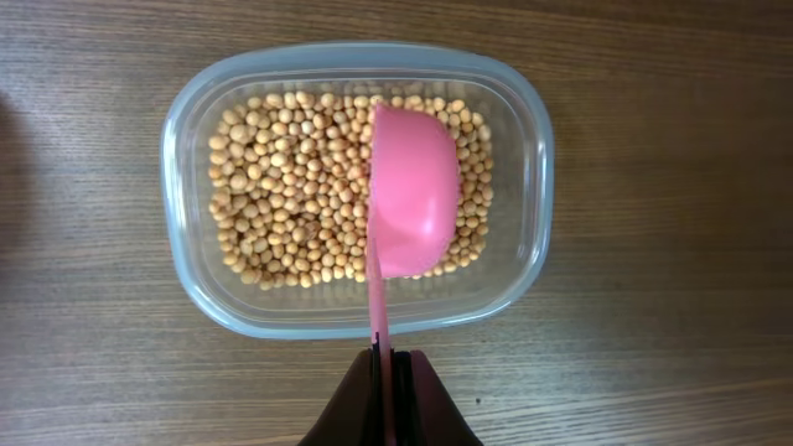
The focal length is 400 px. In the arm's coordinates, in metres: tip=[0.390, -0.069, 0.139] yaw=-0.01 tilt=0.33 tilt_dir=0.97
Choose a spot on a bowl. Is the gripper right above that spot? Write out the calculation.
Bowl: pixel (320, 311)
Spot straight below the gripper: (350, 252)
Gap right in the image ≈ -0.016 m
Gap up in the image ≈ -0.019 m
Image right, in the arm's axes = (cos(yaw), sin(yaw)) = (cos(-0.01), sin(-0.01)) = (1.000, -0.010)
Image up, in the arm's axes = (-sin(yaw), cos(yaw)) = (0.010, 1.000)
Move = gap right × image right + gap up × image up = -0.016 × (1.000, -0.010) + (-0.019) × (0.010, 1.000) = (-0.016, -0.019) m
New position = tip + move = (0.390, -0.069) + (-0.016, -0.019) = (0.374, -0.088) m
Distance to move = √((-0.016)² + (-0.019)²) = 0.025 m
Lined up (within 0.02 m)? 0.025 ≥ 0.02, so no
